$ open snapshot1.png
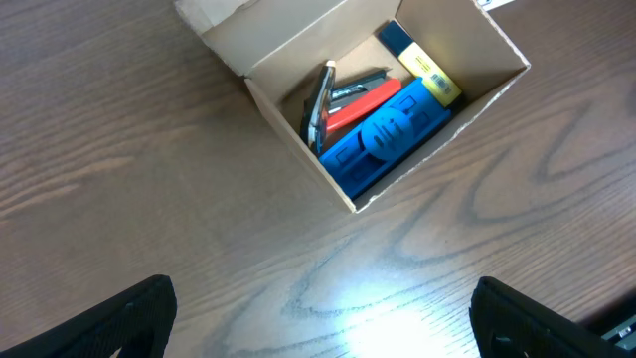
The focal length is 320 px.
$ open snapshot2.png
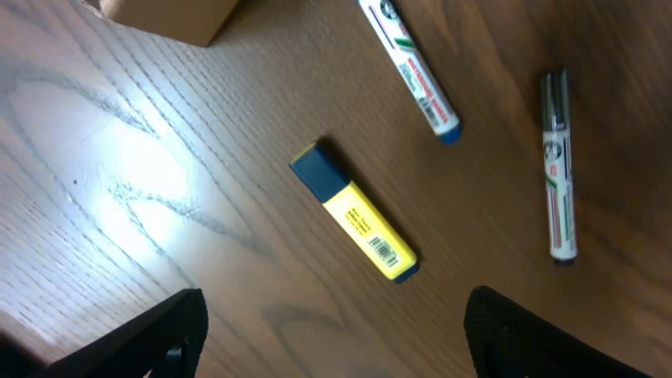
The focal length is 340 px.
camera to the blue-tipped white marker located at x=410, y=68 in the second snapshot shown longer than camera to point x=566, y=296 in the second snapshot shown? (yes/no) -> No
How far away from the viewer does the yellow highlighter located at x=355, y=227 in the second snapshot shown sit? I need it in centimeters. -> 22.4 cm.
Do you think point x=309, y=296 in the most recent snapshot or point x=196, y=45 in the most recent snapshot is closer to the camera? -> Closer: point x=196, y=45 in the most recent snapshot
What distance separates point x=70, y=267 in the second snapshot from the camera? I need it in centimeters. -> That's 24.4 cm.
